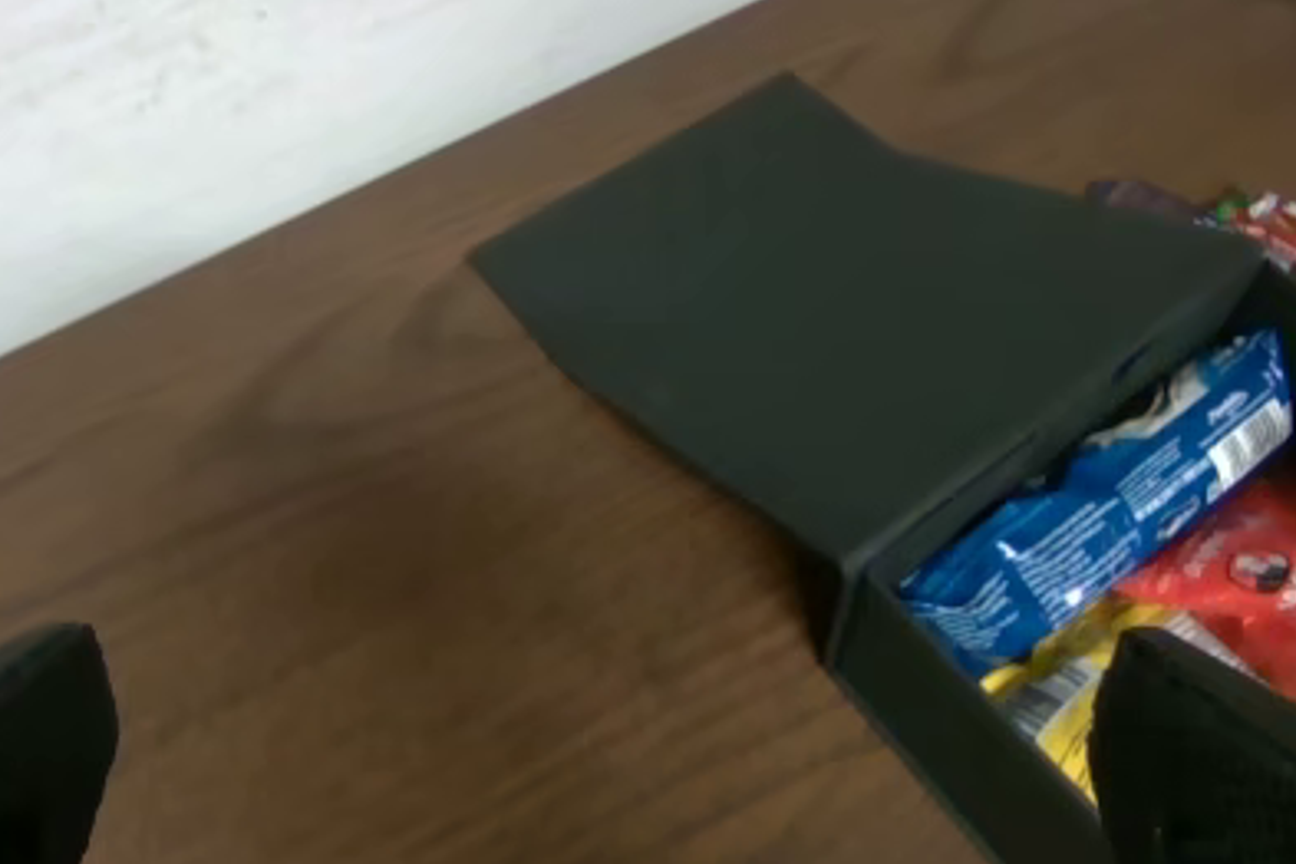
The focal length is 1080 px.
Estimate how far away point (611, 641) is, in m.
0.39
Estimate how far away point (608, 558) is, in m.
0.41
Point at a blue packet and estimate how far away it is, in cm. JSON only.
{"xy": [1004, 585], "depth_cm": 34.2}
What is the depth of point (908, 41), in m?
0.58
